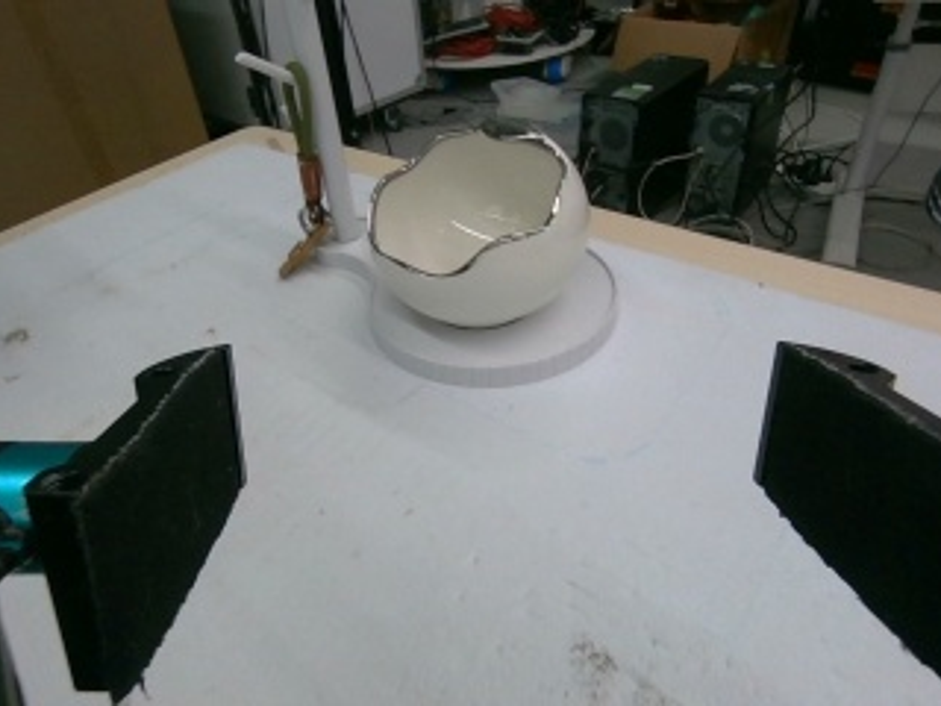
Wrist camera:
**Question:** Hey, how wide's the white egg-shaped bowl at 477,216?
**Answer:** About 126 mm

